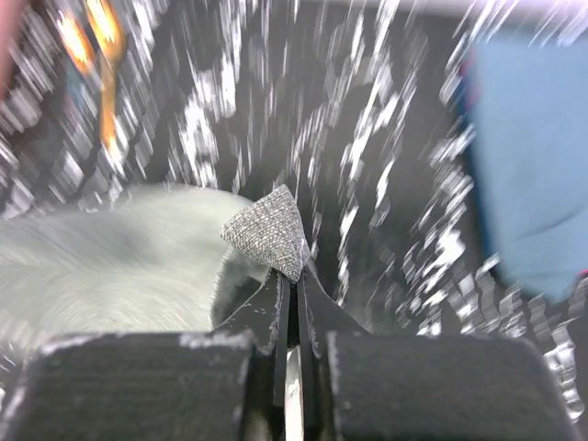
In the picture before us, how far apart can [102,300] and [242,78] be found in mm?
341

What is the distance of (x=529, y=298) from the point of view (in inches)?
16.65

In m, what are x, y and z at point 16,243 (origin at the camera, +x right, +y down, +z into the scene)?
(-0.314, 0.021, 0.396)

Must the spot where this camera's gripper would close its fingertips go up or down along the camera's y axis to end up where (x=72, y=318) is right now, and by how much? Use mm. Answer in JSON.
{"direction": "down", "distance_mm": 84}

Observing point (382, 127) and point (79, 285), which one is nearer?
point (79, 285)

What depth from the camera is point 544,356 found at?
408 millimetres

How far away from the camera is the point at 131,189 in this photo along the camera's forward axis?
479 mm

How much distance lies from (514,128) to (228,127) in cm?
36.1

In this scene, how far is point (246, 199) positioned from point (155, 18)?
1.059 ft

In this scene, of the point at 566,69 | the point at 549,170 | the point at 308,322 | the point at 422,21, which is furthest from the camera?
the point at 422,21

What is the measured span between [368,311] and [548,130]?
304 mm

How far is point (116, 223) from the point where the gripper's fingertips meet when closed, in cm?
30.8

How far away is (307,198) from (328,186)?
0.032 m

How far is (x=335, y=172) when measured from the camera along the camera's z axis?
0.470 metres

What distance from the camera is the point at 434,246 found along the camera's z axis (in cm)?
44.2

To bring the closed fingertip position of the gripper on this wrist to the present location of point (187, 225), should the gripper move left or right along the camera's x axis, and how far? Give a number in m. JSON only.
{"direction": "left", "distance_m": 0.114}

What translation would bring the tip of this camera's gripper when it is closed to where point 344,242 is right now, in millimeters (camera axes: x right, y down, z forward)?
(61, 3, 300)

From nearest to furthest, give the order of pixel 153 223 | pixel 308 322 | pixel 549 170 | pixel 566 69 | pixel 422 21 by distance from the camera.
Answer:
pixel 308 322 → pixel 153 223 → pixel 549 170 → pixel 566 69 → pixel 422 21

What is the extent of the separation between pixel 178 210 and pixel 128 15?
1.202 ft

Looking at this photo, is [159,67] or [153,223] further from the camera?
[159,67]

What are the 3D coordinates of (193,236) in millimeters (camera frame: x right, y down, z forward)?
(-110, 13, 378)

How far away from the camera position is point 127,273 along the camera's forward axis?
1.260ft

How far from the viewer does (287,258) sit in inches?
4.80

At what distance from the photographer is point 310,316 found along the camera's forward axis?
8.9cm

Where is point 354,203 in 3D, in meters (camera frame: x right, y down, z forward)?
(0.072, -0.027, 0.459)

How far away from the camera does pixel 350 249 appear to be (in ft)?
1.465

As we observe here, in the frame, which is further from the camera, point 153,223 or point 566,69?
point 566,69
